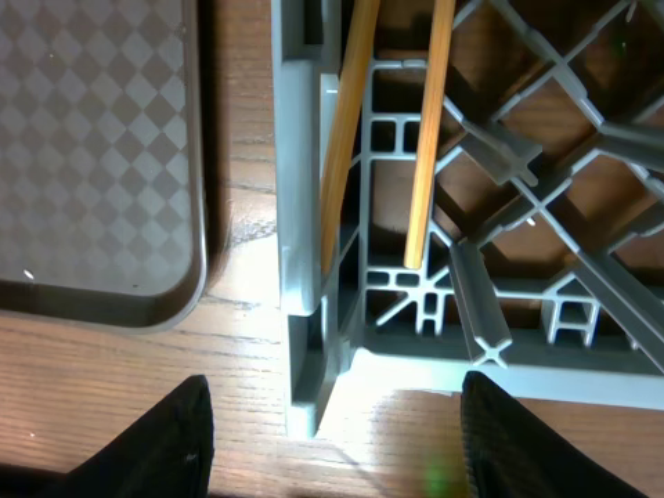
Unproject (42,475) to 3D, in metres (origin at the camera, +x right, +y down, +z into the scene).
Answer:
(-0.203, 0.159, 0.316)

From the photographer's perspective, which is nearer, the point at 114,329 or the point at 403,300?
the point at 403,300

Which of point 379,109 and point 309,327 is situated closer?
point 309,327

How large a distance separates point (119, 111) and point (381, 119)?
0.419ft

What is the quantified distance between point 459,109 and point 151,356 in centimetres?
21.6

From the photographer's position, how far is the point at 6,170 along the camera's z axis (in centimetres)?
23.7

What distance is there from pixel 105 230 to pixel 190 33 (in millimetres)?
111

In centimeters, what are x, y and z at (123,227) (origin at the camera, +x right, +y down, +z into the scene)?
(-10.9, -1.1, 23.7)

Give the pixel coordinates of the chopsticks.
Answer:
(426, 139)

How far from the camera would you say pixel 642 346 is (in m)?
0.134

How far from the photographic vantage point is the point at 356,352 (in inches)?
8.00

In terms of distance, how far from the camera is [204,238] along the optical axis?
0.229m

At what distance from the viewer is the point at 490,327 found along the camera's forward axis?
0.132 metres

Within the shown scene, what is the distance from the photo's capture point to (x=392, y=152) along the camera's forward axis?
18.6 cm

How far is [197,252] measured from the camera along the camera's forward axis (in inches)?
9.23

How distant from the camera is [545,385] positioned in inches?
7.79

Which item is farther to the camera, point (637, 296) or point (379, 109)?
point (379, 109)

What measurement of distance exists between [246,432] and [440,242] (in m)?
0.167
